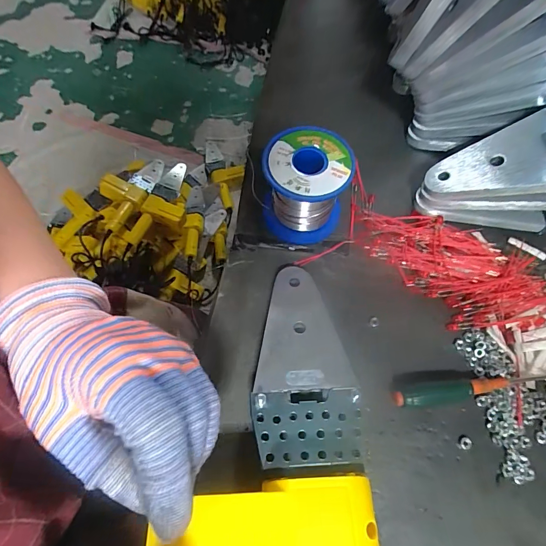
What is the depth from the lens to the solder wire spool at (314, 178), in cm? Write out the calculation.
Edge pixels: (308, 126), (308, 244)
Physical size across the line of sight ≈ 9.3 cm
Size in pixels = 244 − 126 = 118 px
Focal length ≈ 360 px
Depth = focal length × physical size / size in pixels = 360 × 9.3 / 118 = 28.4 cm
